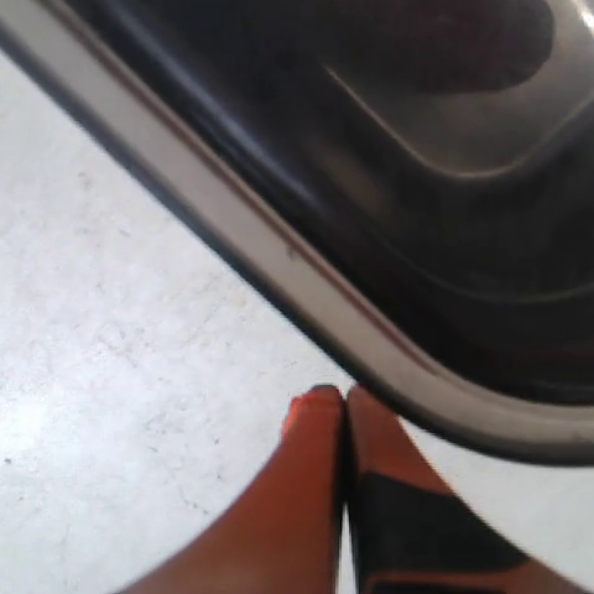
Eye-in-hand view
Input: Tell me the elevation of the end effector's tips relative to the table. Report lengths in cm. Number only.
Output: 5.1
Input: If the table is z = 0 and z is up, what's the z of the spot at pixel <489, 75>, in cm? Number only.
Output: 0.0
